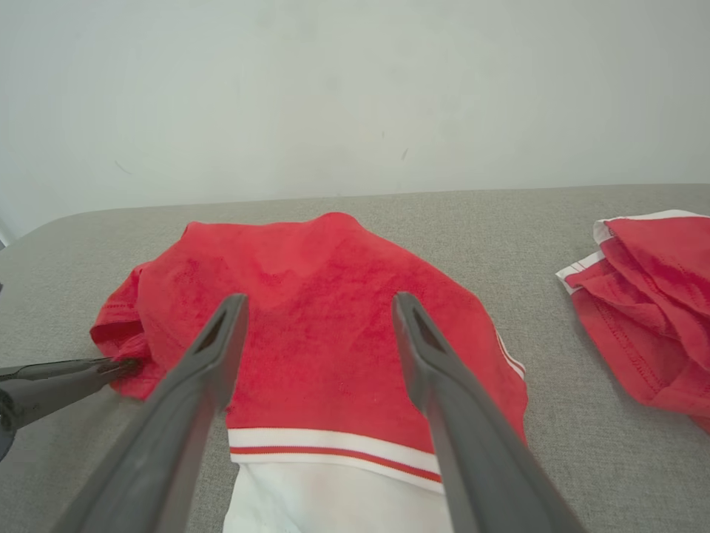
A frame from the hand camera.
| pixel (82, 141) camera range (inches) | 26.1 |
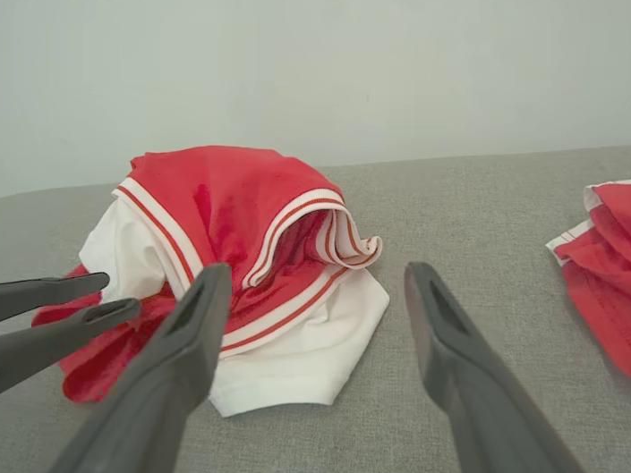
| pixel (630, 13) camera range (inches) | 18.6 |
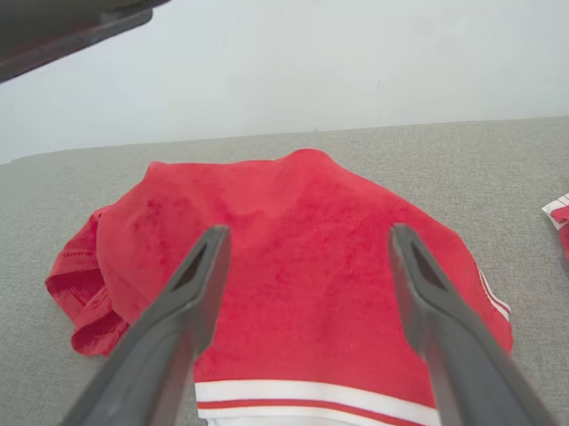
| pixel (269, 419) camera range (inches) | 7.8 |
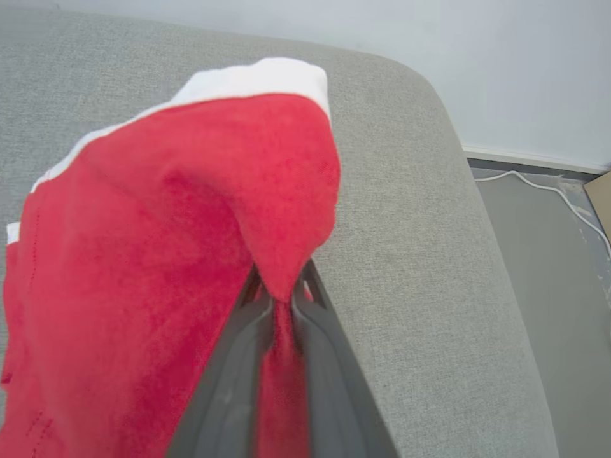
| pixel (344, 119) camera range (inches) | 11.3 |
